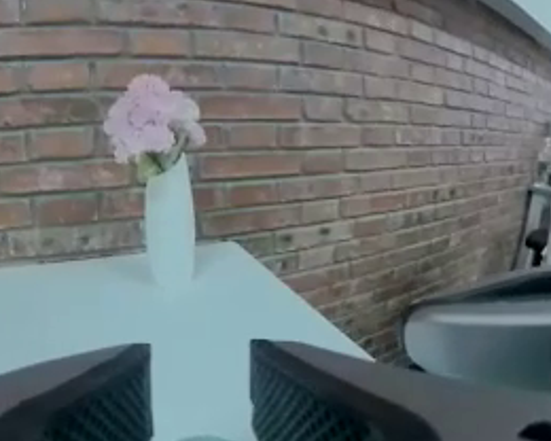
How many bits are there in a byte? Eight bits
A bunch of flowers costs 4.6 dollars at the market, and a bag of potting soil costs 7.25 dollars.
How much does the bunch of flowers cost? 4.6 dollars
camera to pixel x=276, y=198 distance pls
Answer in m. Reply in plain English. Measured from the camera, pixel x=276, y=198 is 0.697 m away.
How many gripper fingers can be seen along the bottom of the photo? Two
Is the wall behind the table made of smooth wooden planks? No, the wall is made of bricks.
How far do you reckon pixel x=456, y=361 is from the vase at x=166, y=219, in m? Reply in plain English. As the crow flies, pixel x=456, y=361 to the vase at x=166, y=219 is 0.394 m.
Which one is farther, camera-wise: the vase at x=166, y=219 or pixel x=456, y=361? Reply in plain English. Of the vase at x=166, y=219 and pixel x=456, y=361, the more remote from the camera is the vase at x=166, y=219.
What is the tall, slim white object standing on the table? A vase
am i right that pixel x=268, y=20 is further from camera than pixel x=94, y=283 yes
